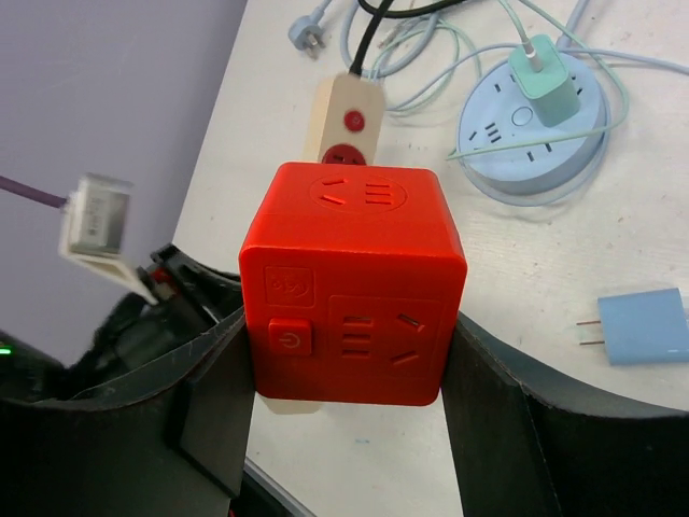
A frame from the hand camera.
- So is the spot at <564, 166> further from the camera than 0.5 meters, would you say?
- no
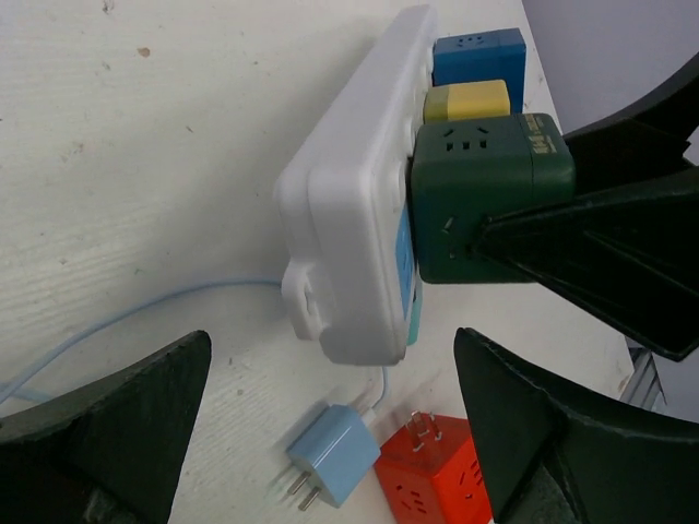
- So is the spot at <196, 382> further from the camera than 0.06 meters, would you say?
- yes
